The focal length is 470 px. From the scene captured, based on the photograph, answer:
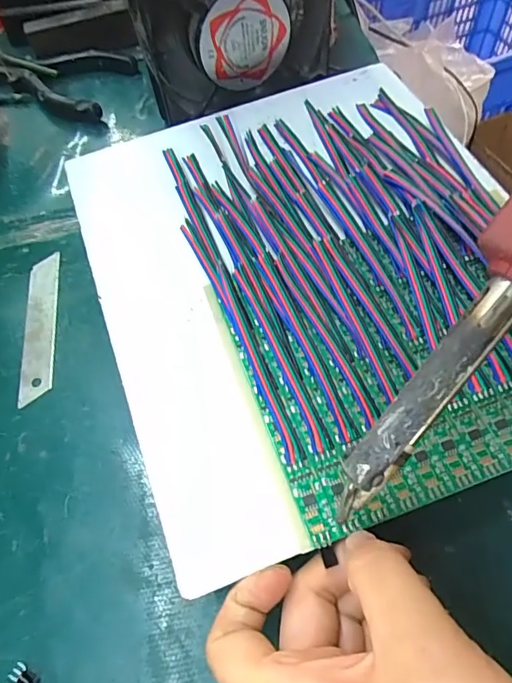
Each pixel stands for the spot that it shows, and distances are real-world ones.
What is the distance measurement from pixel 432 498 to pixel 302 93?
10.05 inches

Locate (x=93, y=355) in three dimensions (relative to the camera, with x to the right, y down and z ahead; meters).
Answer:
(-0.091, 0.008, 0.265)

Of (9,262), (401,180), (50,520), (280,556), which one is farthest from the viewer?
(9,262)

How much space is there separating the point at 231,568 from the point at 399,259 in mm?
159

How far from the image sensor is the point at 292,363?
21.4 cm

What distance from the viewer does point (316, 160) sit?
26.7 cm

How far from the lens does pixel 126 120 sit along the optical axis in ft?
1.187

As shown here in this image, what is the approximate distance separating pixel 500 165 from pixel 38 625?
104.4cm

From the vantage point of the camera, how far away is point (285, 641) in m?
0.161

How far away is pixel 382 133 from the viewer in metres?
0.276

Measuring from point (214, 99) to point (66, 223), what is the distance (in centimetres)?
13.2

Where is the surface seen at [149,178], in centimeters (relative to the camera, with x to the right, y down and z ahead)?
(-6.1, -9.4, 27.1)

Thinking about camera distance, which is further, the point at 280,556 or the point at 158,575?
the point at 158,575

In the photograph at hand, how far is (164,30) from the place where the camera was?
283 millimetres

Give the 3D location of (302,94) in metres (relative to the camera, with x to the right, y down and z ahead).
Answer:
(0.030, -0.159, 0.306)

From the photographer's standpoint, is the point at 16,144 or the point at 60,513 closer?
the point at 60,513

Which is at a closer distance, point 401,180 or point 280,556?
point 280,556

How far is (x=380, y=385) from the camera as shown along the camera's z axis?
0.206 m

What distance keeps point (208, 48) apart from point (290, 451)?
0.245 metres

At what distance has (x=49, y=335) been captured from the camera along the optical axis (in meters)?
0.272

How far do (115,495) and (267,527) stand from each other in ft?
0.271

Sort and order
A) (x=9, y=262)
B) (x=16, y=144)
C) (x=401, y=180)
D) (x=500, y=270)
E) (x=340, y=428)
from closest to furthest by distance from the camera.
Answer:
(x=500, y=270) → (x=340, y=428) → (x=401, y=180) → (x=9, y=262) → (x=16, y=144)

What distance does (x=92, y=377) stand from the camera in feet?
0.850
